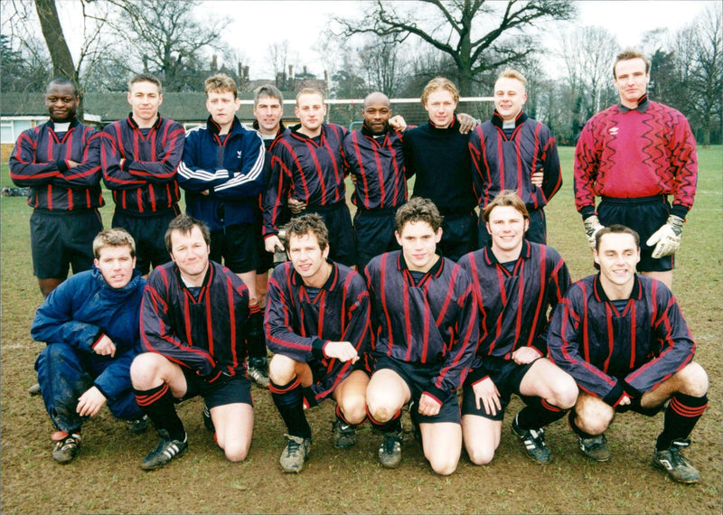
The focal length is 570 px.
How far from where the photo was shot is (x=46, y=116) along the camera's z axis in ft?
90.4

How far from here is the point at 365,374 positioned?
11.1ft

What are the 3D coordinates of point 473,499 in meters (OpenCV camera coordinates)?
(0.54, 1.16, 2.76)

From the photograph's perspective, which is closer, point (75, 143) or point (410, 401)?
point (410, 401)

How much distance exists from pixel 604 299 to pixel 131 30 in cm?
1234

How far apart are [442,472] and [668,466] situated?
3.74 feet

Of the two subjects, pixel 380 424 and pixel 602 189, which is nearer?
pixel 380 424

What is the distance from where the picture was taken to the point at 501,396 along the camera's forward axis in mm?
3344

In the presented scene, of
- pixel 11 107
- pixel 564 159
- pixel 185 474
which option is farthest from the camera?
pixel 11 107

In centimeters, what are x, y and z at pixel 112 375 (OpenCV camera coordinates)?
(-142, 67, 328)

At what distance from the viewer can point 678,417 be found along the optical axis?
289cm

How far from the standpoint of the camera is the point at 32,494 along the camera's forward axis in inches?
112

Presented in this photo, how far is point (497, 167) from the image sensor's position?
4.04m

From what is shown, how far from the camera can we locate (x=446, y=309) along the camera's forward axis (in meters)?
3.22

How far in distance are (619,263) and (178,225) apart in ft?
8.00

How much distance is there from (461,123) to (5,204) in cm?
1523

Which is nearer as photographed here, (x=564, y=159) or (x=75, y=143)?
(x=75, y=143)

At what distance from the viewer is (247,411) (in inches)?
131

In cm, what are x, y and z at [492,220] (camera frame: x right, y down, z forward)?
(77, -22, 339)

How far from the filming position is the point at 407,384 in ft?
10.6

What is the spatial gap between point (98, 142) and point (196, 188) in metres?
0.91

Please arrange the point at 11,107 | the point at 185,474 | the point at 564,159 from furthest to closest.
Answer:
the point at 11,107 > the point at 564,159 > the point at 185,474

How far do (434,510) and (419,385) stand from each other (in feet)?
2.37
